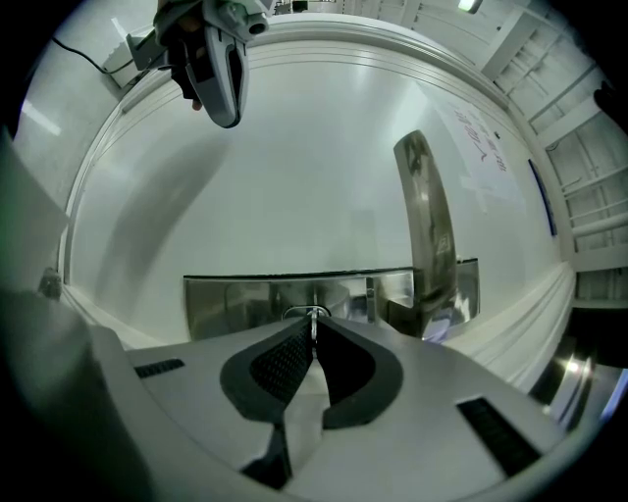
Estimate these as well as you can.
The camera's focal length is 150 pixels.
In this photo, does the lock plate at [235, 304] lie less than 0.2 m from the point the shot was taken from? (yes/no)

Yes.

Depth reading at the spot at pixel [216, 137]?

About 0.155 m.

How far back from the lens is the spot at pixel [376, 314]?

About 0.121 m.

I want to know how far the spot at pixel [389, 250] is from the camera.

About 0.139 m.

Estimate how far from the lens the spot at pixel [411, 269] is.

About 0.136 m.

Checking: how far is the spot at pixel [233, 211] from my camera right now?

About 0.142 m.

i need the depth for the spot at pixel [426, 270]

About 0.075 m.

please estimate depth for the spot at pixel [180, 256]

About 0.135 m.

